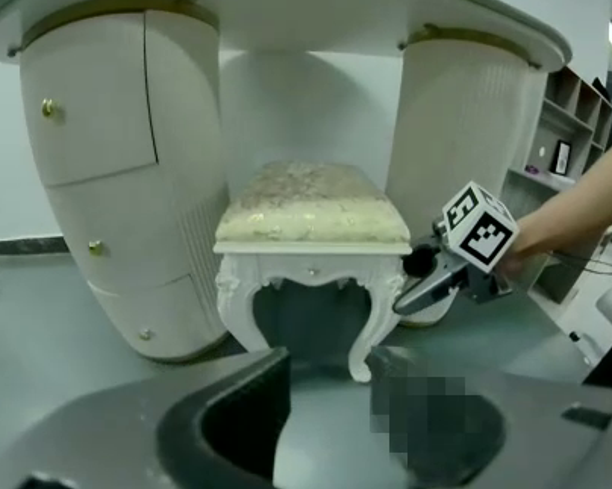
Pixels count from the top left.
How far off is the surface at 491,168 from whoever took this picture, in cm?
That's 36.1 cm.

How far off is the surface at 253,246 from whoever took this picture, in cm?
That's 28.1 cm.

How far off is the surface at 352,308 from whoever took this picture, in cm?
That's 65.2 cm.

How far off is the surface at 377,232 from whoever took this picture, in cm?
That's 27.3 cm.

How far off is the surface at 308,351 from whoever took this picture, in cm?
That's 54.8 cm.

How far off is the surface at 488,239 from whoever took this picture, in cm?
That's 21.3 cm.

